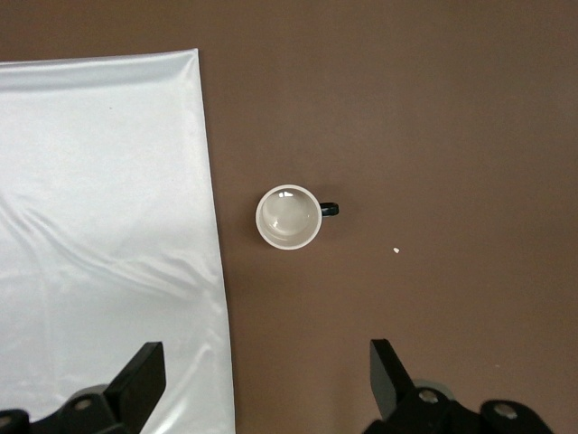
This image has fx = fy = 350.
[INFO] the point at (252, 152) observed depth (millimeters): 575
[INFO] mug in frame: 1
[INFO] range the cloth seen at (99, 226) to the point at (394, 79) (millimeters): 543
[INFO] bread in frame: 0
